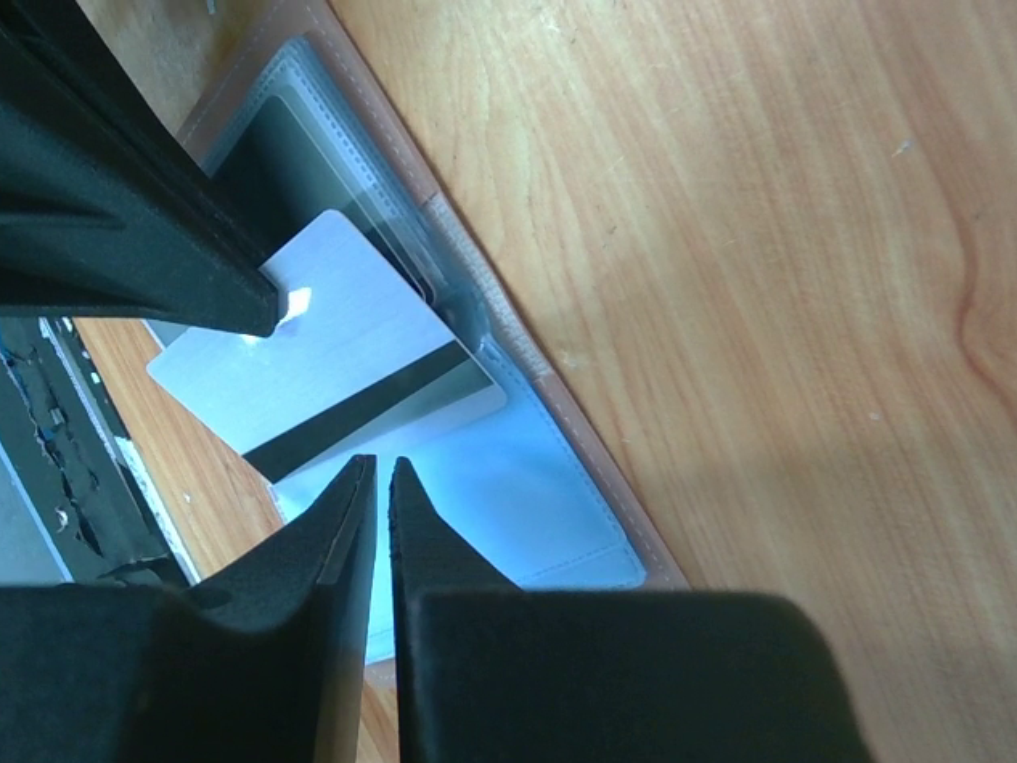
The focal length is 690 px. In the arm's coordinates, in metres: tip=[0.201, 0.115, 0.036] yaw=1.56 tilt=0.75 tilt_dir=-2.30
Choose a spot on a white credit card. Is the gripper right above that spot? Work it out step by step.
White credit card: pixel (328, 344)
Going straight down, the gripper lands at: (419, 444)
Error right in the image ≈ -0.018 m
Error up in the image ≈ 0.024 m
Image right, in the arm's axes = (cos(yaw), sin(yaw)) = (cos(1.56), sin(1.56)) = (0.011, 1.000)
Image up, in the arm's axes = (-sin(yaw), cos(yaw)) = (-1.000, 0.011)
Move = error right × image right + error up × image up = -0.018 × (0.011, 1.000) + 0.024 × (-1.000, 0.011) = (-0.024, -0.018) m
Goal = tip + move = (0.201, 0.115) + (-0.024, -0.018) = (0.177, 0.097) m
Length of the move = √((-0.024)² + (-0.018)²) = 0.030 m
Lined up (within 0.02 m)? 0.030 ≥ 0.02, so no
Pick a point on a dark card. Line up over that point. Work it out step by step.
Dark card: pixel (296, 161)
Going straight down, the gripper lands at: (419, 444)
Error right in the image ≈ -0.034 m
Error up in the image ≈ 0.062 m
Image right, in the arm's axes = (cos(yaw), sin(yaw)) = (cos(1.56), sin(1.56)) = (0.011, 1.000)
Image up, in the arm's axes = (-sin(yaw), cos(yaw)) = (-1.000, 0.011)
Move = error right × image right + error up × image up = -0.034 × (0.011, 1.000) + 0.062 × (-1.000, 0.011) = (-0.062, -0.033) m
Goal = tip + move = (0.201, 0.115) + (-0.062, -0.033) = (0.139, 0.082) m
Length of the move = √((-0.062)² + (-0.033)²) = 0.070 m
Already lined up (within 0.02 m)? 0.070 ≥ 0.02, so no
